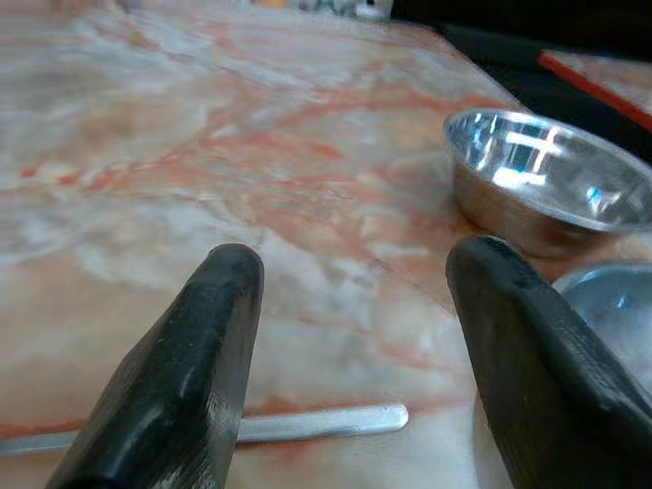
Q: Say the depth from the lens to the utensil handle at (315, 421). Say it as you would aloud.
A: Six inches.
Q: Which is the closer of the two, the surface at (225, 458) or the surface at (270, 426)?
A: The surface at (225, 458).
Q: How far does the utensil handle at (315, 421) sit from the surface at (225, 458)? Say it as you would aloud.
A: Four inches.
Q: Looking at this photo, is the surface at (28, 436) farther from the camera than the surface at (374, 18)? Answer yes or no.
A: No.
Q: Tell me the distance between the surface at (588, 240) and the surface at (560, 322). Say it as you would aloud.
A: Eight inches.
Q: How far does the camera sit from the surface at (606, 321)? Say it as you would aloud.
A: Eight inches.
